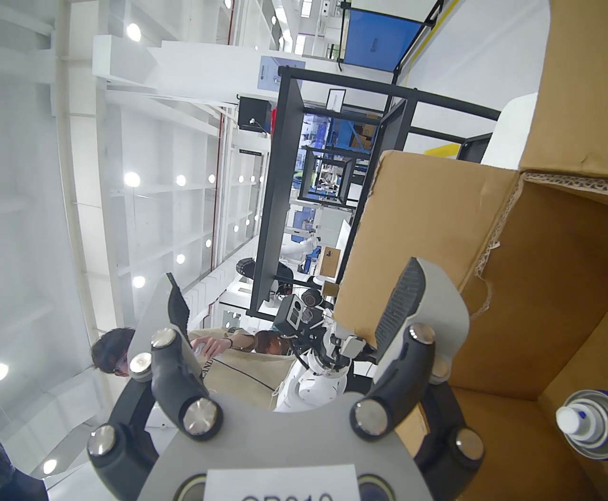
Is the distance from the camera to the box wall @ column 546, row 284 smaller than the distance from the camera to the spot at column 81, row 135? yes
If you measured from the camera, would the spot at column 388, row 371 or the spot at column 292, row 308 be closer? the spot at column 388, row 371
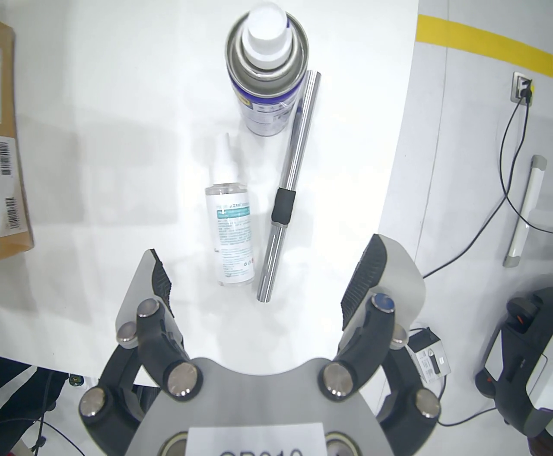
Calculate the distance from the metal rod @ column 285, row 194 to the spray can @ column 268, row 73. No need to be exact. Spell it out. eleven centimetres
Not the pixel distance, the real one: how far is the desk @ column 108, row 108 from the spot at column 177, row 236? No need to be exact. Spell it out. fifteen centimetres
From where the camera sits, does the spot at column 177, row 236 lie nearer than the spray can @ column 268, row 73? no
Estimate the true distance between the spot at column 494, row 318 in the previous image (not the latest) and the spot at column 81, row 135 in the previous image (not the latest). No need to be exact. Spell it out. five hundred thirty-three centimetres
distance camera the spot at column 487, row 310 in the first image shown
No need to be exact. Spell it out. twenty centimetres
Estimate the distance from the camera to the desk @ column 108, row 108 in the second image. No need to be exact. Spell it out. twenty centimetres
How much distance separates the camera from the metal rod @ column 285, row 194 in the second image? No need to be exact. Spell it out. twenty centimetres
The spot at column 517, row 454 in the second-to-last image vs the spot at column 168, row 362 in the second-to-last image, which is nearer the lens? the spot at column 168, row 362 in the second-to-last image
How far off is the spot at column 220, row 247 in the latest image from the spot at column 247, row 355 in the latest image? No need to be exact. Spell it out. sixteen centimetres
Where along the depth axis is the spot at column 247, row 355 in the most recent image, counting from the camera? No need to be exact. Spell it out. twenty-seven centimetres
